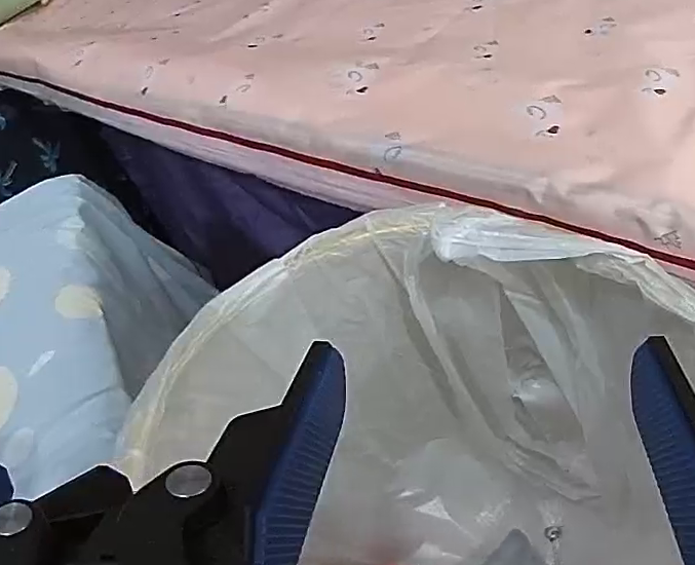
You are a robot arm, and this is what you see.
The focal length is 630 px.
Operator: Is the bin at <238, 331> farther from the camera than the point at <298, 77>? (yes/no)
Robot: no
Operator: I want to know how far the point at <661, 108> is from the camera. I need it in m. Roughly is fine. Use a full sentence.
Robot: Relative to the camera, the point at <661, 108> sits at a depth of 0.29 m.
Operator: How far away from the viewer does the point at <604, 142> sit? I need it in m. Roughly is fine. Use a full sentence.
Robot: The distance from the camera to the point at <604, 142> is 0.28 m.
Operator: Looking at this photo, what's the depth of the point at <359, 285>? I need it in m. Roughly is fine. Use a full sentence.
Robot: Relative to the camera, the point at <359, 285> sits at a depth of 0.33 m.
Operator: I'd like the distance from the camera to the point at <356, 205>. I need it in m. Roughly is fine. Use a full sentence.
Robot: The distance between the lens and the point at <356, 205> is 0.35 m.
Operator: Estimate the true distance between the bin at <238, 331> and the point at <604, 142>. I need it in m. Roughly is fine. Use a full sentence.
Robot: The bin at <238, 331> and the point at <604, 142> are 0.20 m apart.
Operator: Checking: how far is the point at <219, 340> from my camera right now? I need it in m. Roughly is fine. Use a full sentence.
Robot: The camera sees the point at <219, 340> at a depth of 0.30 m.
